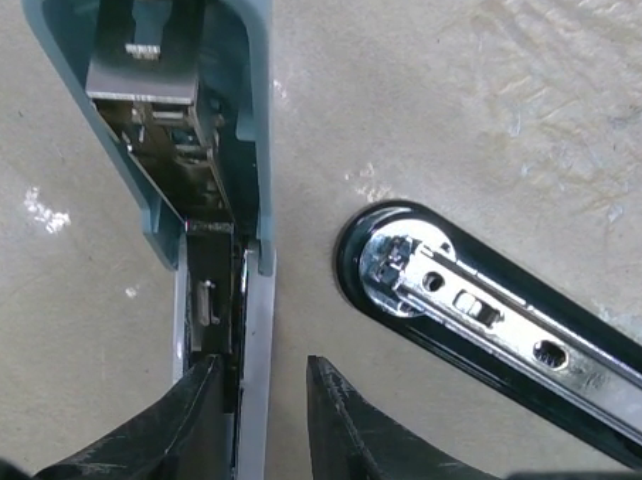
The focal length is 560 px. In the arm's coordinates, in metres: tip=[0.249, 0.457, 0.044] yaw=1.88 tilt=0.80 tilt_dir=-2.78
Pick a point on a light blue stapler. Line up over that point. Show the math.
Light blue stapler: pixel (158, 95)
Where the gripper would land: (268, 356)
Offset right in the image: about -0.008 m
Offset up in the image: about 0.049 m
Image right, in the arm's axes = (cos(yaw), sin(yaw)) = (cos(1.88), sin(1.88)) = (-0.304, 0.953)
Image up, in the arm's axes = (-sin(yaw), cos(yaw)) = (-0.953, -0.304)
Move = offset right * image right + offset up * image up = -0.008 * (-0.304, 0.953) + 0.049 * (-0.953, -0.304) = (-0.044, -0.023) m
Target = tip + move = (0.249, 0.457) + (-0.044, -0.023) = (0.205, 0.434) m
Distance to move = sqrt((-0.044)^2 + (-0.023)^2) = 0.050 m
Lined up already (within 0.02 m)? 0.050 >= 0.02, so no
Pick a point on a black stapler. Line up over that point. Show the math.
Black stapler: pixel (513, 344)
Where the gripper would land: (268, 356)
Offset right in the image: about 0.065 m
Offset up in the image: about 0.007 m
Image right, in the arm's axes = (cos(yaw), sin(yaw)) = (cos(1.88), sin(1.88)) = (-0.304, 0.953)
Image up, in the arm's axes = (-sin(yaw), cos(yaw)) = (-0.953, -0.304)
Move = offset right * image right + offset up * image up = 0.065 * (-0.304, 0.953) + 0.007 * (-0.953, -0.304) = (-0.026, 0.060) m
Target = tip + move = (0.249, 0.457) + (-0.026, 0.060) = (0.223, 0.517) m
Distance to move = sqrt((-0.026)^2 + 0.060^2) = 0.065 m
Lined up already (within 0.02 m)? 0.065 >= 0.02, so no
